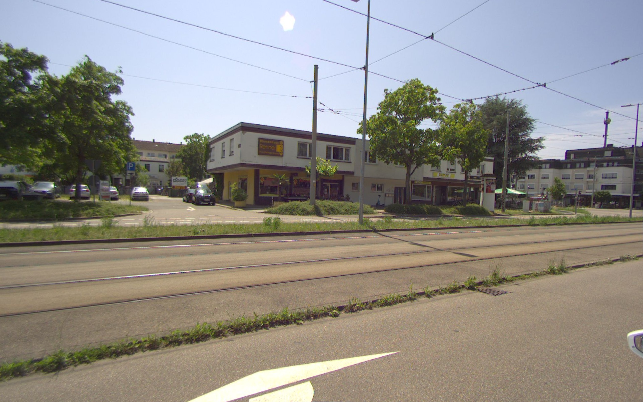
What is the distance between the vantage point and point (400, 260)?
731 cm

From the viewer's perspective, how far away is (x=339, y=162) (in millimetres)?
33511

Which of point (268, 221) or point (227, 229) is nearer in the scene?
point (227, 229)

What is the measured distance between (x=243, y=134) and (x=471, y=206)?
74.4 feet

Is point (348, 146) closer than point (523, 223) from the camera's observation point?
No

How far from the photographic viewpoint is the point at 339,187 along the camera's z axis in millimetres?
36225

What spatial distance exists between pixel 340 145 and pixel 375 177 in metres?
6.76

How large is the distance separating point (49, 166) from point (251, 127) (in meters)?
41.4

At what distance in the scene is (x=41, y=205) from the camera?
1504 cm

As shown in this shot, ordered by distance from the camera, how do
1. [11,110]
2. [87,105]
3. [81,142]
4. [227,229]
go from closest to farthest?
[227,229] → [11,110] → [87,105] → [81,142]

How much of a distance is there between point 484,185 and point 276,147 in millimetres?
22405

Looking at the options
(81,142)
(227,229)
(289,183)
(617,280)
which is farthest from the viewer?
(289,183)

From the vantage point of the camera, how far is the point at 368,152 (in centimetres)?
3229

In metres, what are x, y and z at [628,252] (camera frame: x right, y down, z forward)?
(9.31, 1.45, 10.09)

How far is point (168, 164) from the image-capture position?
223 feet

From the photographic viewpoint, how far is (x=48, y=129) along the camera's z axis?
1773cm

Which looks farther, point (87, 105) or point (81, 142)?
point (81, 142)

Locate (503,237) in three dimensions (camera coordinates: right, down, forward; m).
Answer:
(6.69, 1.23, 12.29)

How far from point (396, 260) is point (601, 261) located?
18.7 feet

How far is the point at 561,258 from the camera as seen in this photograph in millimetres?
8336

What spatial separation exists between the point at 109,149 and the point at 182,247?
2192 cm

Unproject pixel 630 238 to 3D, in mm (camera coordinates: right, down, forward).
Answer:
(12920, 1396, 13897)

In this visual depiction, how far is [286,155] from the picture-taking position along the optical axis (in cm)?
3050
